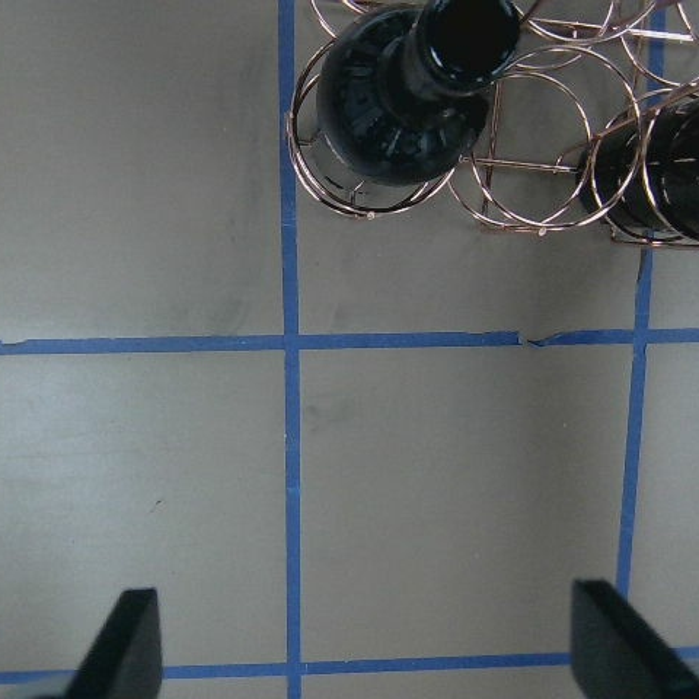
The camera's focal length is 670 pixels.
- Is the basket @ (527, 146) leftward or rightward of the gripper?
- right
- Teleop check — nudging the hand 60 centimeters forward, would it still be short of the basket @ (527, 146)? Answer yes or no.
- no
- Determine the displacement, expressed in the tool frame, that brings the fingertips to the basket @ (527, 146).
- right by 12.7 centimeters, up by 16.3 centimeters, forward by 28.8 centimeters
